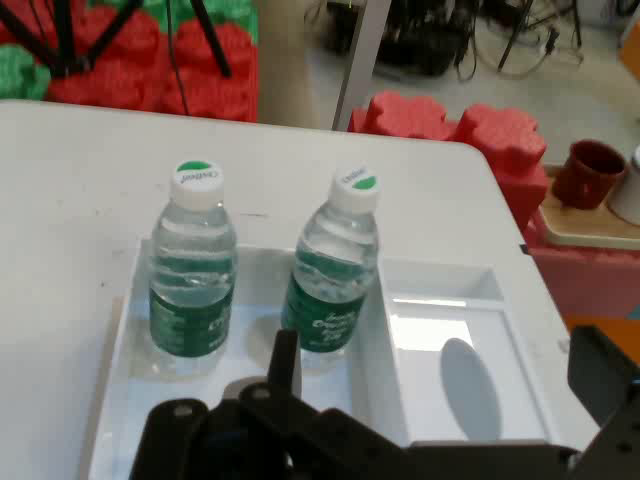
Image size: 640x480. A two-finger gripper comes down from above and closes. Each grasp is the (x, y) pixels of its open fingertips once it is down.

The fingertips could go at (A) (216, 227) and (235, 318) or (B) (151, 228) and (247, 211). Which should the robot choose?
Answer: B

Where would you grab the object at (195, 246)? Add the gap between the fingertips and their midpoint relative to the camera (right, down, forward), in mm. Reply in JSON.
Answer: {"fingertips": [[156, 219], [239, 211]], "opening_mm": 52, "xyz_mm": [-77, -15, 385]}

